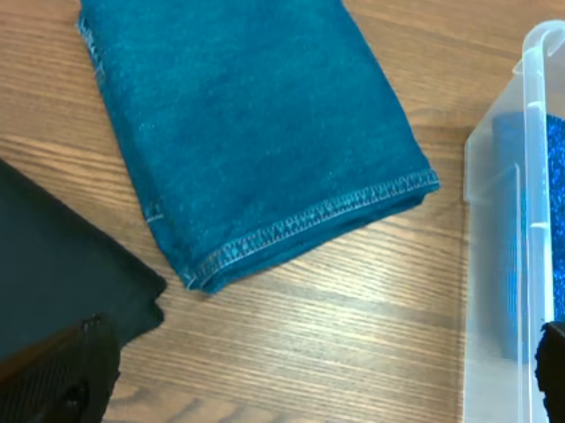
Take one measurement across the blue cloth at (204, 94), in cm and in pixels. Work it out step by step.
Physical size ~ 20.6 cm
Opposite edges: (117, 133), (357, 29)
Size in the image = sqrt((357 - 117)**2 + (133 - 29)**2) = 262 px
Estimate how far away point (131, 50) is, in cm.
31.8
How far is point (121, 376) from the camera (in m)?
0.30
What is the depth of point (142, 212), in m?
0.33
